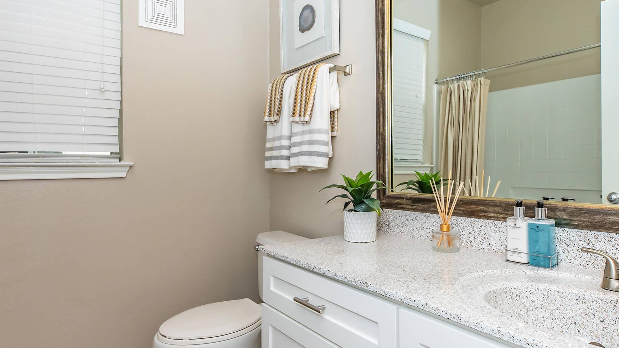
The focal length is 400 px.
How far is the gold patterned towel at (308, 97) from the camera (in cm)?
179.6
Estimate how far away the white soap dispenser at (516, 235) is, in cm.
105.7
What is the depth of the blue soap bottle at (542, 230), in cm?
101.1
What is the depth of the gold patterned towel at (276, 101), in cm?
198.6
